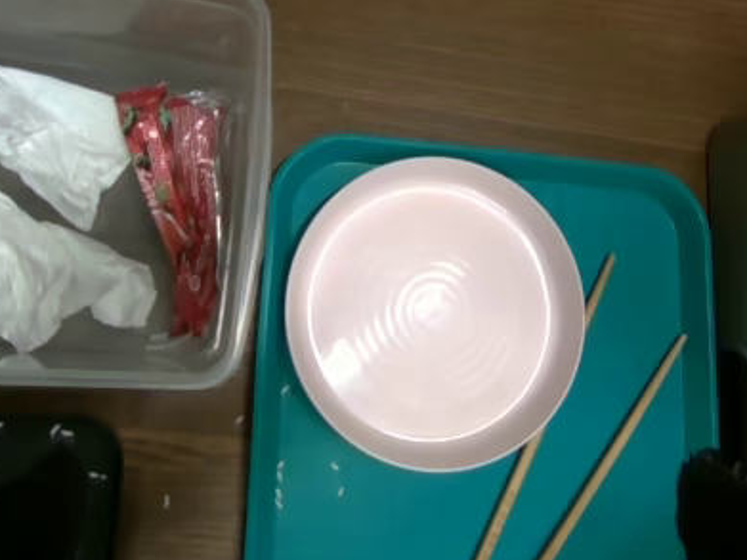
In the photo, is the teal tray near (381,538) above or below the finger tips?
below
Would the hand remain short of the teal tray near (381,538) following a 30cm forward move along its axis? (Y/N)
N
